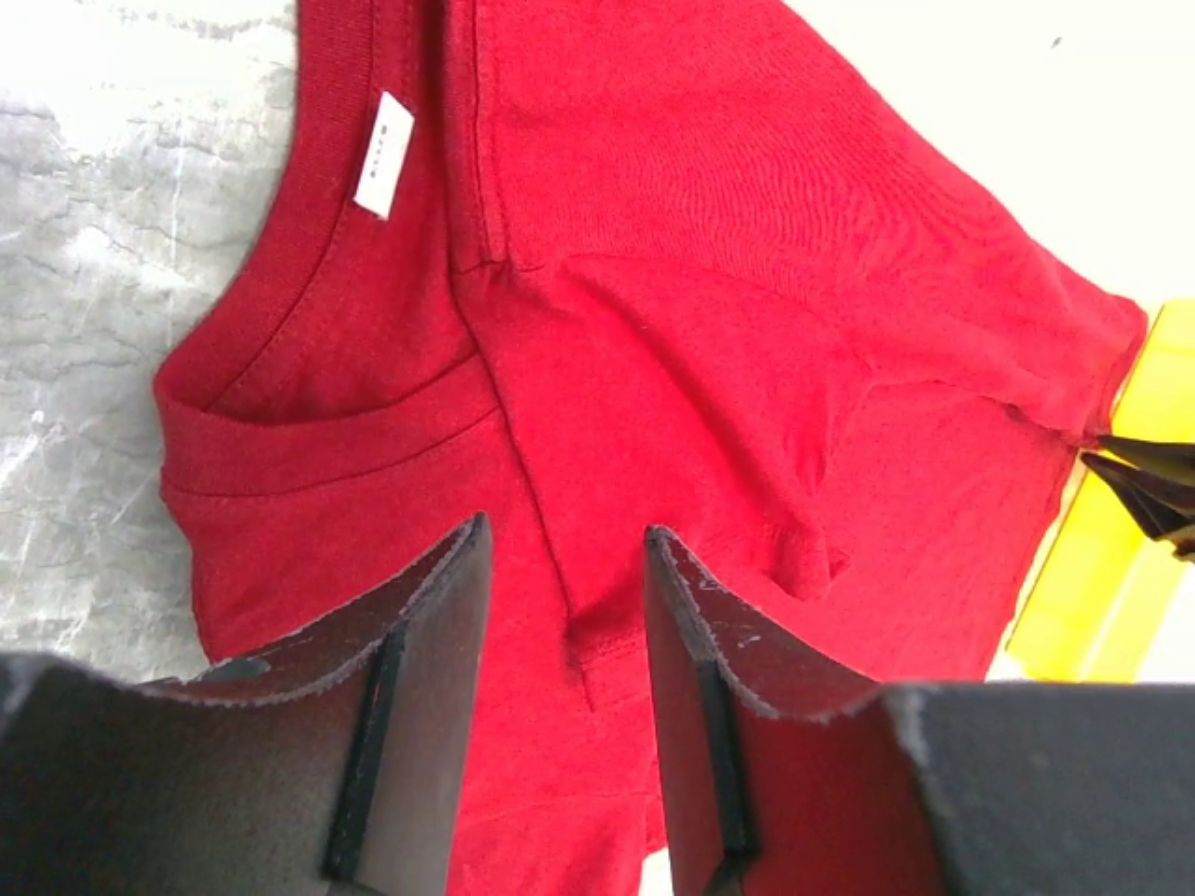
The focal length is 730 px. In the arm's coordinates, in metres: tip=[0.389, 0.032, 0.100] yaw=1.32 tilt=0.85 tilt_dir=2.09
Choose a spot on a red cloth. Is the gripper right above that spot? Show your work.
Red cloth: at (674, 284)
Going straight down, the gripper lands at: (395, 439)
Error right in the image ≈ 0.101 m
Error up in the image ≈ 0.039 m
Image right, in the arm's axes = (cos(yaw), sin(yaw)) = (cos(1.32), sin(1.32)) = (0.248, 0.969)
Image up, in the arm's axes = (-sin(yaw), cos(yaw)) = (-0.969, 0.248)
Move = error right · image right + error up · image up = 0.101 · (0.248, 0.969) + 0.039 · (-0.969, 0.248) = (-0.013, 0.108) m
Goal = tip + move = (0.389, 0.032) + (-0.013, 0.108) = (0.376, 0.140) m
Distance to move = √((-0.013)² + 0.108²) = 0.109 m
Lined up (within 0.02 m)? 0.109 ≥ 0.02, so no
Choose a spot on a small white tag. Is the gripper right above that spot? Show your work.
Small white tag: at (393, 129)
Going straight down, the gripper lands at: (395, 439)
Error right in the image ≈ 0.003 m
Error up in the image ≈ 0.082 m
Image right, in the arm's axes = (cos(yaw), sin(yaw)) = (cos(1.32), sin(1.32)) = (0.248, 0.969)
Image up, in the arm's axes = (-sin(yaw), cos(yaw)) = (-0.969, 0.248)
Move = error right · image right + error up · image up = 0.003 · (0.248, 0.969) + 0.082 · (-0.969, 0.248) = (-0.079, 0.023) m
Goal = tip + move = (0.389, 0.032) + (-0.079, 0.023) = (0.310, 0.055) m
Distance to move = √((-0.079)² + 0.023²) = 0.082 m
Lined up (within 0.02 m)? 0.082 ≥ 0.02, so no
